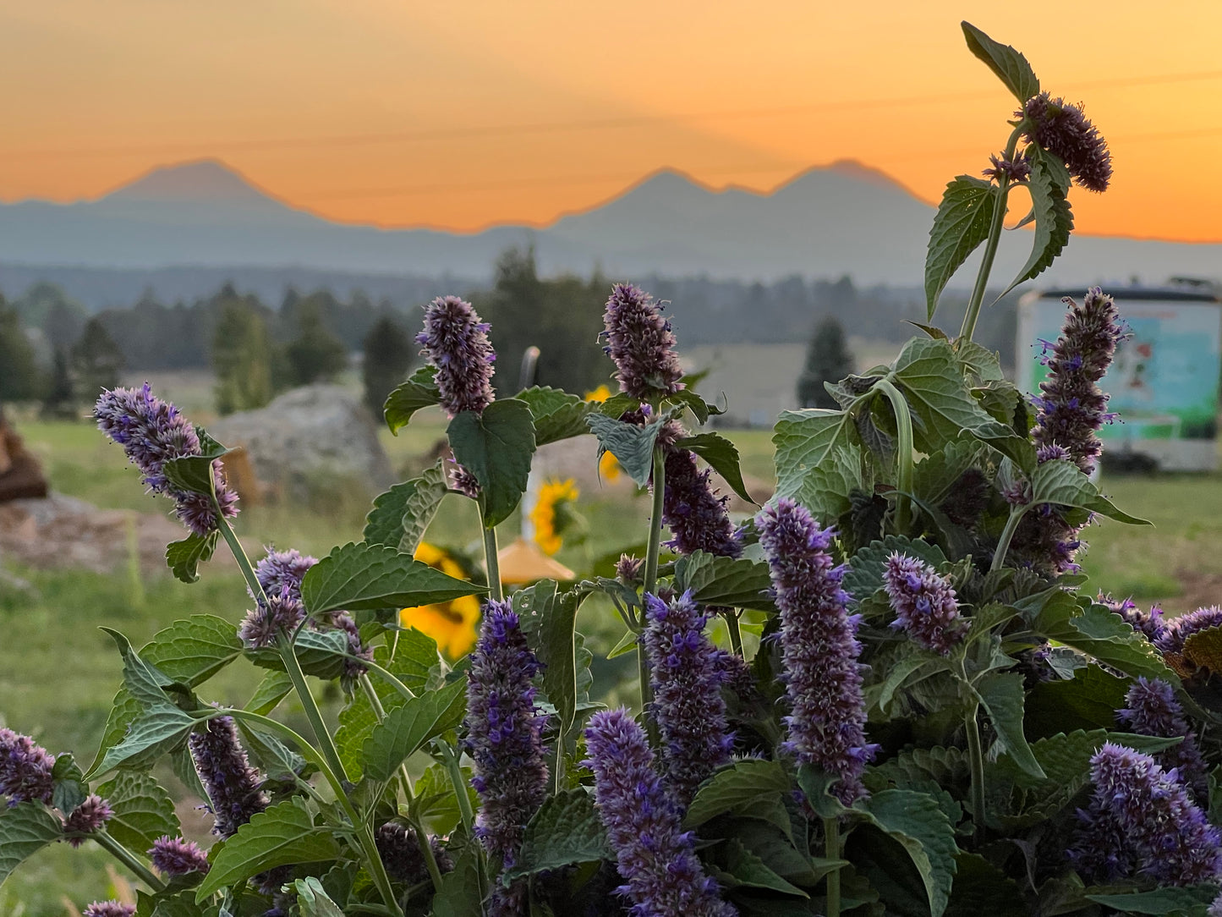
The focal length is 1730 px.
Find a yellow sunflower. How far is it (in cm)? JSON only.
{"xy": [445, 614], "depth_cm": 157.5}
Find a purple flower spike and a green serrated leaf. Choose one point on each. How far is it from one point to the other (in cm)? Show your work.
Purple flower spike: at (816, 648), depth ≈ 55.2 cm
Green serrated leaf: at (378, 581), depth ≈ 60.2 cm
Difference across the image ≈ 14.7 cm
Depth difference = 60.2 − 55.2 = 5.0 cm
Total distance = √(difference across the image² + depth difference²) = √(14.7² + 5.0²) = 15.5 cm
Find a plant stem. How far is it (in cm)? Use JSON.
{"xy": [651, 586], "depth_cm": 60.8}
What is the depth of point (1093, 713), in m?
0.613
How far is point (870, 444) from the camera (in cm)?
63.6
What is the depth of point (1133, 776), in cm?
56.7
